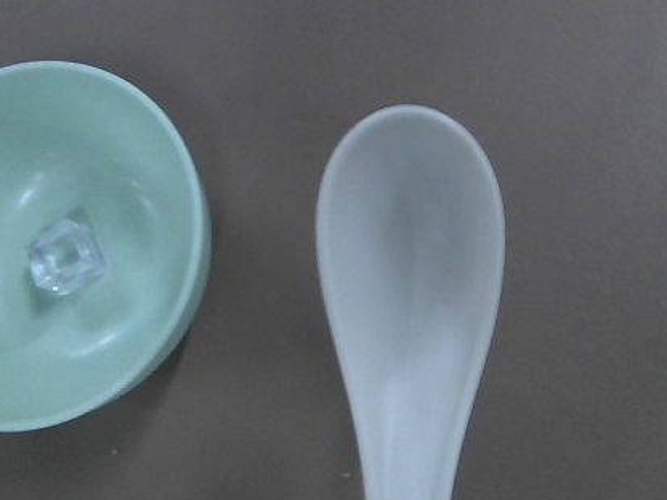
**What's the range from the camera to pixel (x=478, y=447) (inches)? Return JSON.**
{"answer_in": 10.8}

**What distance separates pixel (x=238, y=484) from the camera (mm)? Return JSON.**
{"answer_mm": 284}

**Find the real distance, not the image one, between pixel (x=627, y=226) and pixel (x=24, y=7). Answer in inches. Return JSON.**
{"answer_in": 11.3}

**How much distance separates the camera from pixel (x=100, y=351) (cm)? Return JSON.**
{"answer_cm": 29.6}

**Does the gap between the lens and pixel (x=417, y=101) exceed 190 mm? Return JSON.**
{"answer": true}

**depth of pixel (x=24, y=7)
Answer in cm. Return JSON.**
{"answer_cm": 35.0}

